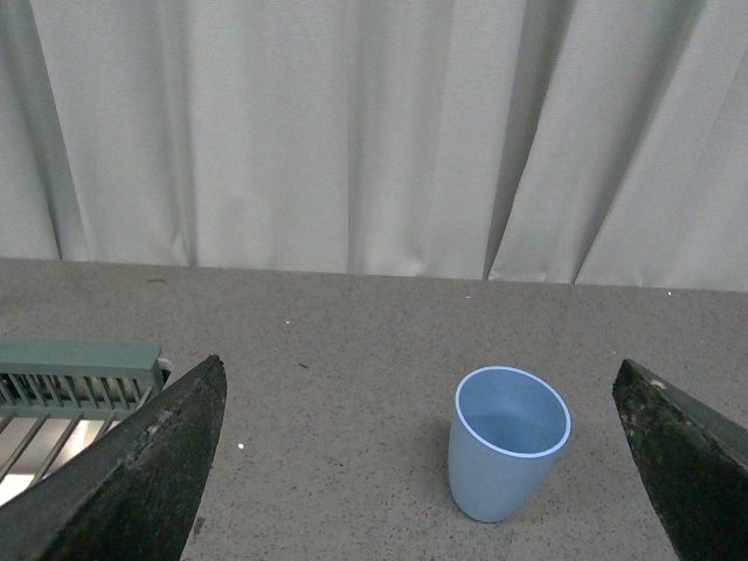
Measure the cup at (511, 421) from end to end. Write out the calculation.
True span ≈ 11.3 cm
Edges: (499, 520), (518, 369)
Span in the image = √((518 − 499)² + (520 − 369)²) = 152 px
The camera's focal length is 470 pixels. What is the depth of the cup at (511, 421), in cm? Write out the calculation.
Depth = focal length × true span / span in the image = 470 × 11.3 / 152 = 34.9 cm
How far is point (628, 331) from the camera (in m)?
0.576
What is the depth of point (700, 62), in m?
0.485
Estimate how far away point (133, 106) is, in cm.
52.9
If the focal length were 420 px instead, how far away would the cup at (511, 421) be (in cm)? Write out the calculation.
Depth = focal length × true span / span in the image = 420 × 11.3 / 152 = 31.2 cm
